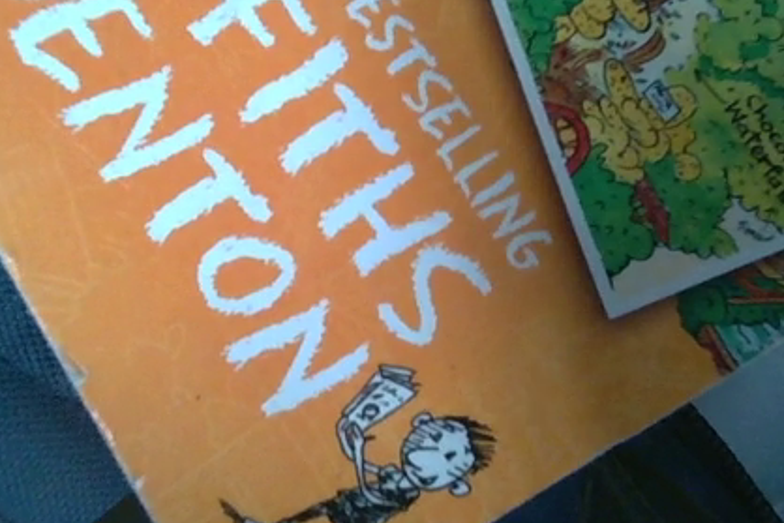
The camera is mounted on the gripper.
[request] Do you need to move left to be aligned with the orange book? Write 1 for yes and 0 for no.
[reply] 1
